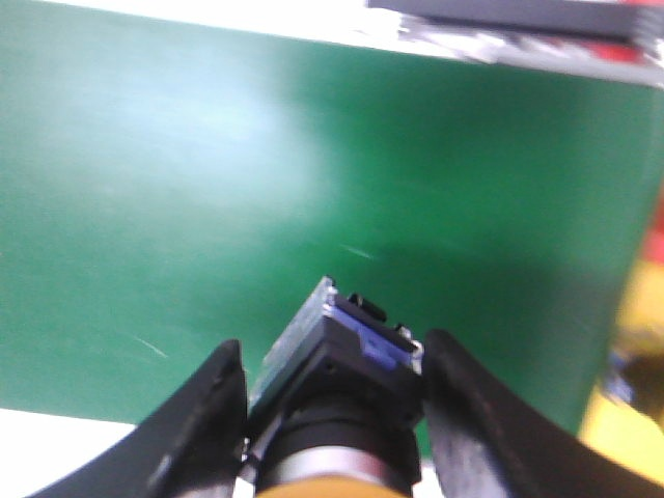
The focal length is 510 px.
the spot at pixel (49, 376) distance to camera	19.2 cm.
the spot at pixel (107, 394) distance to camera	19.3 cm.
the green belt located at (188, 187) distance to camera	17.3 cm.
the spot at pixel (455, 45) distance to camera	17.4 cm.
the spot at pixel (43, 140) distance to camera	17.0 cm.
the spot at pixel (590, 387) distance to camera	19.0 cm.
